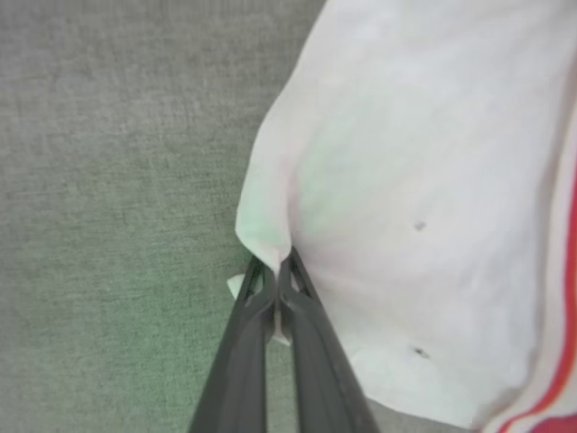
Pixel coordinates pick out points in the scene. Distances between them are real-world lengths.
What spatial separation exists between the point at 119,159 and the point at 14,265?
0.059 m

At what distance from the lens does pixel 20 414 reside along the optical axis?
118 millimetres

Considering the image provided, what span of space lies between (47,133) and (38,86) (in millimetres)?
16

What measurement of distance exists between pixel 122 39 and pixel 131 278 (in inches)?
3.10

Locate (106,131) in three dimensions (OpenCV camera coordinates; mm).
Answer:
(-60, -28, 93)

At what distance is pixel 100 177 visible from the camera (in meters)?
0.095

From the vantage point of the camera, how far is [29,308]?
106mm

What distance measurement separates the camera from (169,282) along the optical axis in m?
0.102

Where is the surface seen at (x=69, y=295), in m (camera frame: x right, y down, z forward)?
(-0.080, 0.029, 0.104)

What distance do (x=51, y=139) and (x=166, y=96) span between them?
43 mm

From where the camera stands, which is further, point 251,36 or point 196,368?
point 196,368

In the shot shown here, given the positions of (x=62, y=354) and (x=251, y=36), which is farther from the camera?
(x=62, y=354)

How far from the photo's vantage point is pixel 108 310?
10.5 centimetres

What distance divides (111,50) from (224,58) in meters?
0.036

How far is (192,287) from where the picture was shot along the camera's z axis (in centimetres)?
10.3

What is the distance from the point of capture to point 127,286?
0.103 metres

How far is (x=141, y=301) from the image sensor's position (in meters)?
0.104

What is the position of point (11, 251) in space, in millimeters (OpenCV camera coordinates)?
(-101, 13, 102)

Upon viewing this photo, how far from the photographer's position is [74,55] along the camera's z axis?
90 millimetres
